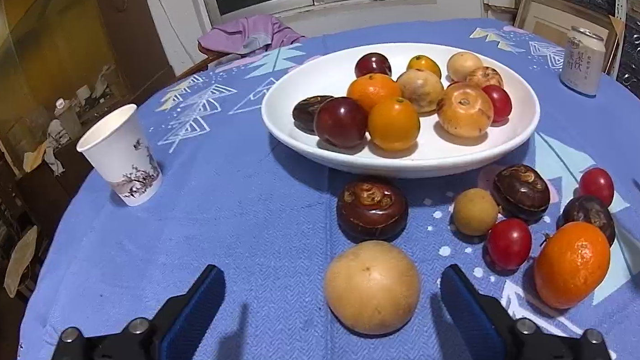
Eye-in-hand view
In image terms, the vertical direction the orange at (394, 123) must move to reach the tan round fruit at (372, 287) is down.
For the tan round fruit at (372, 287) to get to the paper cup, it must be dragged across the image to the left.
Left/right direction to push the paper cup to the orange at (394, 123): right.
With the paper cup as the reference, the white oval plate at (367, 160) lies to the right in the picture.
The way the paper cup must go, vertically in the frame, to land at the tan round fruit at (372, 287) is down.
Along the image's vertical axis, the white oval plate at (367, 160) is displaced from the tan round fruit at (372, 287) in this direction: up.
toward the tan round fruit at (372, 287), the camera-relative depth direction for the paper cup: closer
